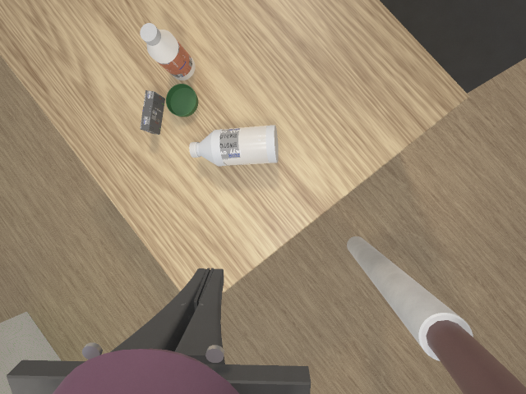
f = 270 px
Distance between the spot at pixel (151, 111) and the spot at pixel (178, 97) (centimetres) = 6.7
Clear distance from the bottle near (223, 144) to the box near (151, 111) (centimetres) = 9.1
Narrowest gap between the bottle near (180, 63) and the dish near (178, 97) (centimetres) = 1.4
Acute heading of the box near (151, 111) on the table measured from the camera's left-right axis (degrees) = 80
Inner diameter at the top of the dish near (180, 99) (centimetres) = 6.3
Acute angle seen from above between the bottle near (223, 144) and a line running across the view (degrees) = 3
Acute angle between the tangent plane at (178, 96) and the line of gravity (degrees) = 89
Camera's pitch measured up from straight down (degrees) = 9
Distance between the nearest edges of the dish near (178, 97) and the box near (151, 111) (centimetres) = 1.1
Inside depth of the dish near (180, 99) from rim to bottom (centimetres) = 1.4
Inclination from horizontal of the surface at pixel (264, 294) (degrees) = 0
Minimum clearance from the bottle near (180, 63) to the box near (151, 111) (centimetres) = 4.7
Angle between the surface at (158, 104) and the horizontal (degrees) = 90
